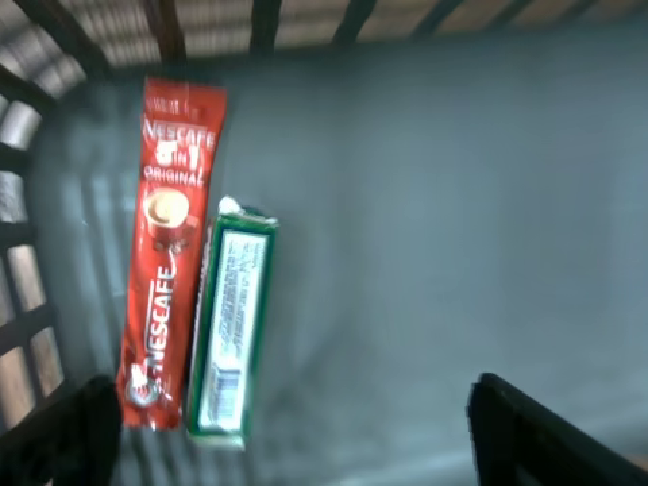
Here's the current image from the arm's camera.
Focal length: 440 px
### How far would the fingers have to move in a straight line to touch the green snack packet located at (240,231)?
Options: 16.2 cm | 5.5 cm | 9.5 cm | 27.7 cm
9.5 cm

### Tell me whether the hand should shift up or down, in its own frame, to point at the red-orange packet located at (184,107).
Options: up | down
up

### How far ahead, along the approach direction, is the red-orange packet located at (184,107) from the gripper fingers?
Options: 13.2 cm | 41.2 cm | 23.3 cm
13.2 cm

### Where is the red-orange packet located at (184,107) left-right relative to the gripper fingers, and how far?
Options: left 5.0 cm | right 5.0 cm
left 5.0 cm

